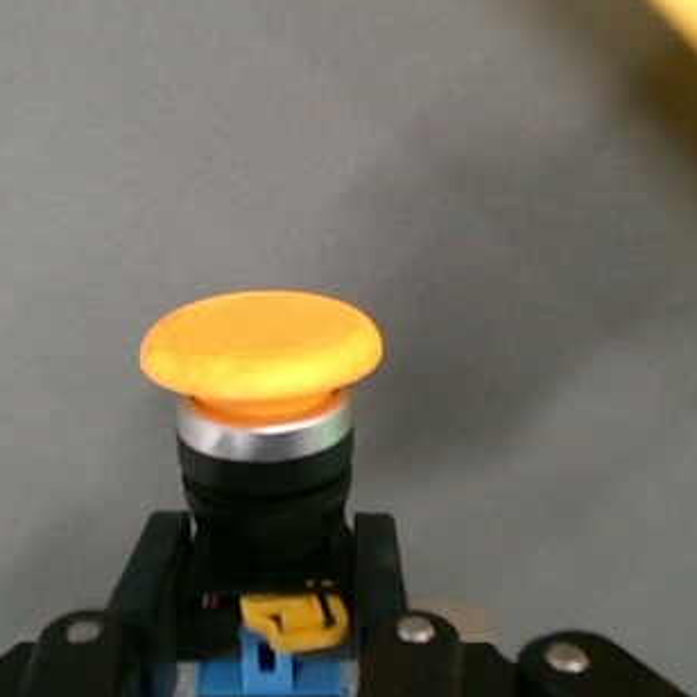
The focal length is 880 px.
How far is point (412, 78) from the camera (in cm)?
20.3
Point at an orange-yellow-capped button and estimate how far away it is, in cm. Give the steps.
Position in the image: (261, 356)
Edge pixels: (141, 365), (380, 349)
Span in the image = √((380 - 141)² + (365 - 349)²) = 240 px
True span ≈ 3.8 cm
Depth = focal length × true span / span in the image = 880 × 3.8 / 240 = 13.9 cm
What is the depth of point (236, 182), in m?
0.209
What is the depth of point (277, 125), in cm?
20.5
